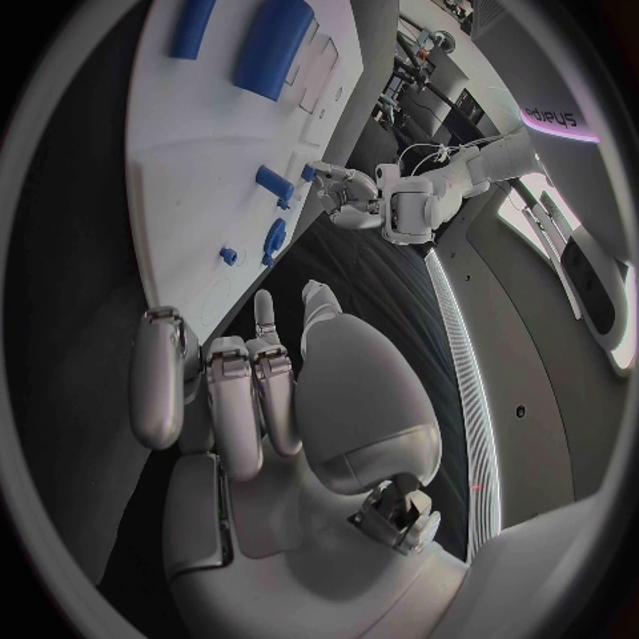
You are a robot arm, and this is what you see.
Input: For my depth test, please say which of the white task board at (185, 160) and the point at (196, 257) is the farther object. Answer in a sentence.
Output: The point at (196, 257) is the farther one.
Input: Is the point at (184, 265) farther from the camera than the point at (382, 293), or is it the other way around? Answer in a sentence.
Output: The point at (382, 293) is further away.
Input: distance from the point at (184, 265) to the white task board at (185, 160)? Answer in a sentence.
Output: I get 65 mm.
